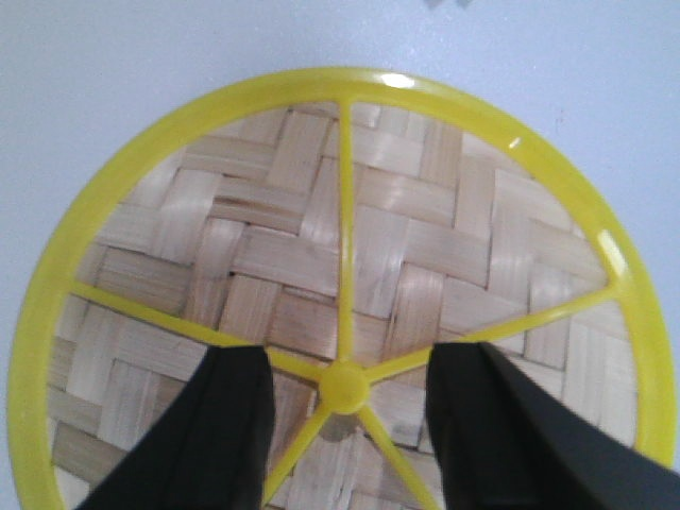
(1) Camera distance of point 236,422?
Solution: roughly 8.6 centimeters
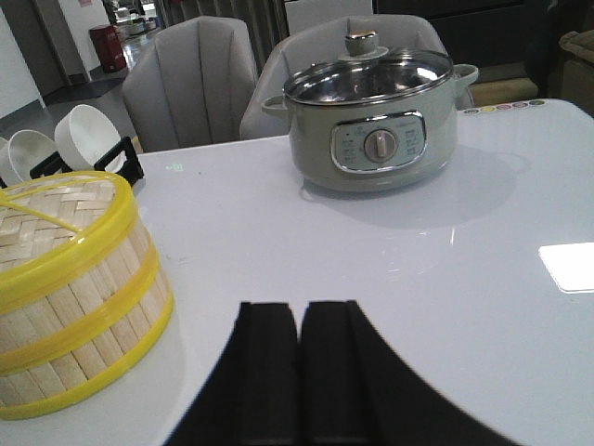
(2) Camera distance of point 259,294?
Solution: roughly 49.9 centimeters
